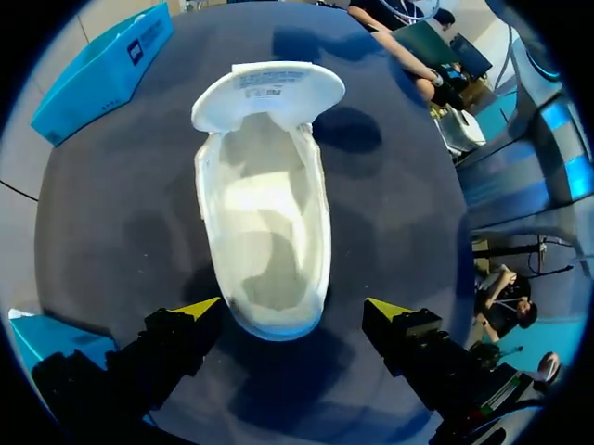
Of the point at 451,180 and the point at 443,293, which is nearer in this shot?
the point at 443,293

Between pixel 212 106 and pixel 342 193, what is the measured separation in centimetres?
19.3

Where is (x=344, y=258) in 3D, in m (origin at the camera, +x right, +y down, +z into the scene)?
(0.059, 0.037, 0.226)

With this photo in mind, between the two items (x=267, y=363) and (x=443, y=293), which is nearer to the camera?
(x=267, y=363)

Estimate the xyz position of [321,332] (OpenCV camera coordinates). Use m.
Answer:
(0.031, 0.124, 0.207)

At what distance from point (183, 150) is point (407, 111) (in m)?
0.41

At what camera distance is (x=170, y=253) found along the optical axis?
7.61 inches

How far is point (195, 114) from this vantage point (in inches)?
2.87

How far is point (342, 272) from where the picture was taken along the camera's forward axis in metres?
0.22

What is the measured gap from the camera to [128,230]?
186mm

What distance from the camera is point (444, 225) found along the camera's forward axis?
0.26 meters

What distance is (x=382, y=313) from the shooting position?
0.253 ft

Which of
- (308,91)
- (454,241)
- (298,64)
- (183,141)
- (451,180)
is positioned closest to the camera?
(298,64)

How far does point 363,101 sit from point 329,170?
0.17m

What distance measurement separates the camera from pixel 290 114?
0.390ft

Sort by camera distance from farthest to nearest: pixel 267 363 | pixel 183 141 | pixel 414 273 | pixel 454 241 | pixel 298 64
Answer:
pixel 454 241 → pixel 414 273 → pixel 183 141 → pixel 267 363 → pixel 298 64

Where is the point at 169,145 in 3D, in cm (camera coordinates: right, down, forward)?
(-17.4, -11.4, 21.4)

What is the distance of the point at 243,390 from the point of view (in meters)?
0.18

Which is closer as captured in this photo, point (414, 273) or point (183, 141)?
point (183, 141)

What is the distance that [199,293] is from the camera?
0.630 ft

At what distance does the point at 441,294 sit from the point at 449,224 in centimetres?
12.2

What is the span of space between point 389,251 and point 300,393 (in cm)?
22.4

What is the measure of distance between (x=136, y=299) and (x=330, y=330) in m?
0.24
